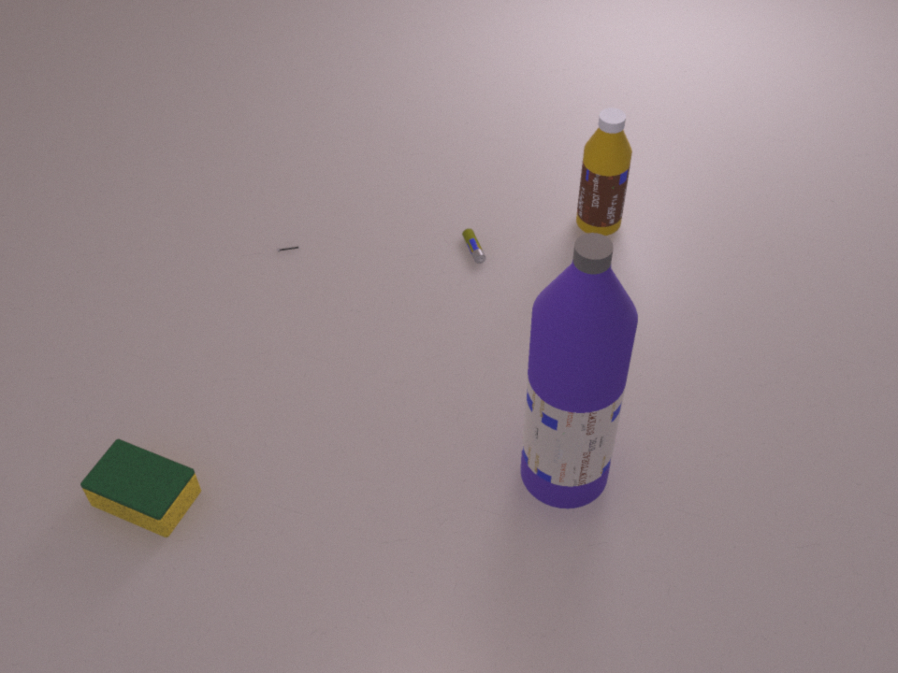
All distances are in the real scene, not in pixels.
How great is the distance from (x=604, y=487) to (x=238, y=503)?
36.3 centimetres

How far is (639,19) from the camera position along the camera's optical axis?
156.1 centimetres

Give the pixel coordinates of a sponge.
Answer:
(141, 487)

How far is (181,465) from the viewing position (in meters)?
0.970

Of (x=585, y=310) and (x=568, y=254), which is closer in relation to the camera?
(x=585, y=310)

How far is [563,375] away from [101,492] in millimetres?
458

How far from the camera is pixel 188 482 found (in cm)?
96.5

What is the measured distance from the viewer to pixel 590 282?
781mm

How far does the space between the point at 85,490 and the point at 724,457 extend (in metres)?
0.632

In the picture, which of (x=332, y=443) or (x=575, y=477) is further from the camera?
(x=332, y=443)

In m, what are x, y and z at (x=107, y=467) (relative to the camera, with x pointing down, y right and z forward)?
(0.127, -0.332, 0.969)

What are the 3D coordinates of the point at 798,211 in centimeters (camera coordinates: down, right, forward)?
(-15.7, 44.0, 126.0)

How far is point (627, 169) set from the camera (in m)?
1.170

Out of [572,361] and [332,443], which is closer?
[572,361]

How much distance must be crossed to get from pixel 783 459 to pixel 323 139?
73.7 cm

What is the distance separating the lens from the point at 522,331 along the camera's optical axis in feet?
3.714

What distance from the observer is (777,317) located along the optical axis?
1.141 metres

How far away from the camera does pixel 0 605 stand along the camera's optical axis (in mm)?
917
